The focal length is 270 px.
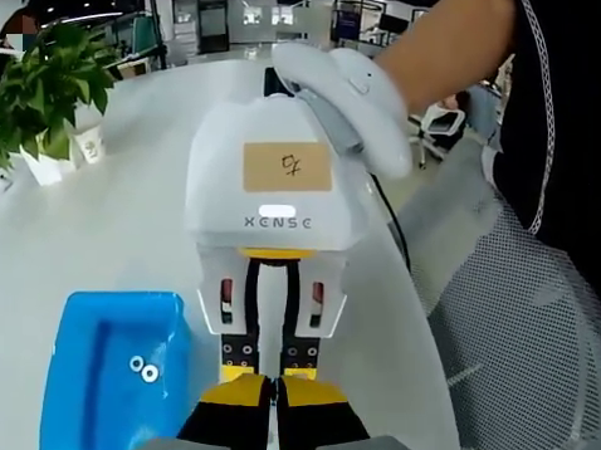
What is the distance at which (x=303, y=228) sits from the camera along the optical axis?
0.268ft

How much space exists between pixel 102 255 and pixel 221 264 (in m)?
0.24

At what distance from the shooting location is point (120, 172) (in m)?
0.41

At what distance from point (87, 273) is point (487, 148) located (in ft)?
1.62

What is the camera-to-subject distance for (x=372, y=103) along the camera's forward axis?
8.1 cm

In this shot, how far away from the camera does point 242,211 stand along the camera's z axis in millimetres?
80

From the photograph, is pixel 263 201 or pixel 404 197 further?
pixel 404 197

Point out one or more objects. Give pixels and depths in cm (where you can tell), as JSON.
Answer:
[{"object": "blue container", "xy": [92, 386], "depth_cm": 15.3}, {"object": "mesh office chair", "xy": [518, 368]}, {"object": "potted plant", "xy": [39, 92]}]

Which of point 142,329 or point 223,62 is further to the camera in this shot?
point 223,62

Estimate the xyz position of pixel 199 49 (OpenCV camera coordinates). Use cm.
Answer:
(-191.5, -369.1, 431.8)

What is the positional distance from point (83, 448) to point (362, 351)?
27.9cm

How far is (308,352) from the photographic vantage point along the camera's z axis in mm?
145

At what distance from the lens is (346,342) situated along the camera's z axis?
0.23 metres

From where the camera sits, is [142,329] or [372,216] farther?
[372,216]

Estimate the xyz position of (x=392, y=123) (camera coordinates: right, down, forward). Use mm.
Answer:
(33, -36, 85)

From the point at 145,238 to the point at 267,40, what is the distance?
5608 millimetres

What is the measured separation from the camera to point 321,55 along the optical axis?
0.08m

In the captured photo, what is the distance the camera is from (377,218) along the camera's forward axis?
0.36m
